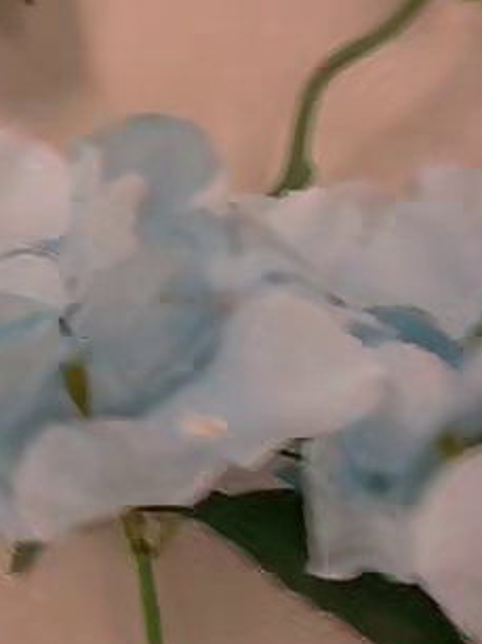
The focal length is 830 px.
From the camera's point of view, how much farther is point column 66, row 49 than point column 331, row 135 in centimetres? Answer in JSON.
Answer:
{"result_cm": 4}
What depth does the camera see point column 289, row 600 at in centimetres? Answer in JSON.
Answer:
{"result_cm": 24}
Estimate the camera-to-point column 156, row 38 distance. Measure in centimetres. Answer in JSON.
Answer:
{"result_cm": 26}
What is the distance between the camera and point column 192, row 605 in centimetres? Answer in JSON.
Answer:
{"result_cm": 25}
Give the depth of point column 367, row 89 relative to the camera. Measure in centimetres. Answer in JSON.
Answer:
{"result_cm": 23}
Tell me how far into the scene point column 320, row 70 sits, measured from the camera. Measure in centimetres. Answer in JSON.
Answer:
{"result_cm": 23}
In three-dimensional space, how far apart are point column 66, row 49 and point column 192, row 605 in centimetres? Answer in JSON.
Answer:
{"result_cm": 19}
